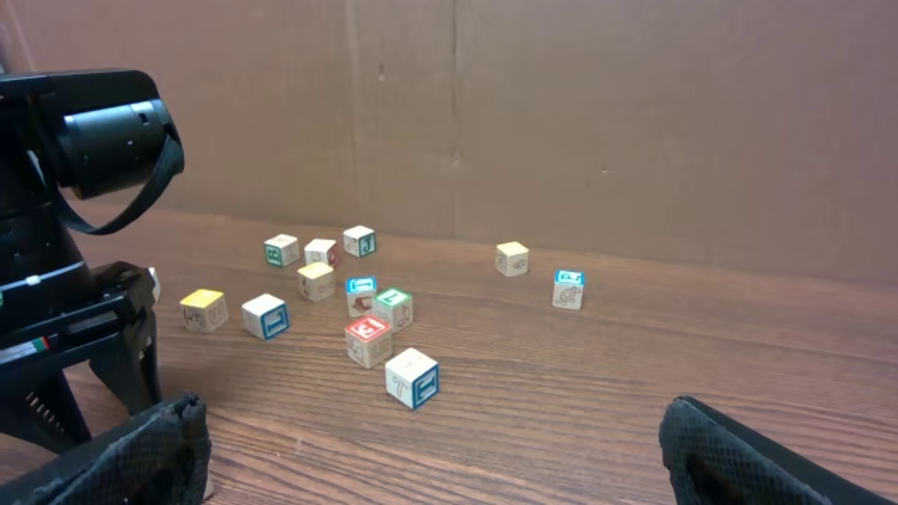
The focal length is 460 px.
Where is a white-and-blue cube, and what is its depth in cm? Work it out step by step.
Position in the image: (267, 314)
Edge pixels: (246, 326), (286, 306)
Size in the image = √((286 − 246)² + (326 − 306)²) = 45 px
Actual size ≈ 4.2 cm
Depth = focal length × actual size ÷ size in the image = 460 × 4.2 ÷ 45 = 42.9 cm
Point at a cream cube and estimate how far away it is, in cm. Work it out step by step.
Position in the image: (413, 371)
Edge pixels: (394, 358), (431, 396)
Size in the image = √((431 − 394)² + (396 − 358)²) = 53 px
Actual size ≈ 4.2 cm
Depth = focal length × actual size ÷ size in the image = 460 × 4.2 ÷ 53 = 36.5 cm
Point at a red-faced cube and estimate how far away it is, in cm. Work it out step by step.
Position in the image: (369, 335)
Edge pixels: (365, 316), (373, 364)
Size in the image = √((373 − 365)² + (364 − 316)²) = 49 px
Actual size ≈ 4.4 cm
Depth = focal length × actual size ÷ size in the image = 460 × 4.4 ÷ 49 = 41.3 cm
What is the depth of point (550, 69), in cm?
53.4
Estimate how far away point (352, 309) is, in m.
0.468
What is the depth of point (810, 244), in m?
0.529
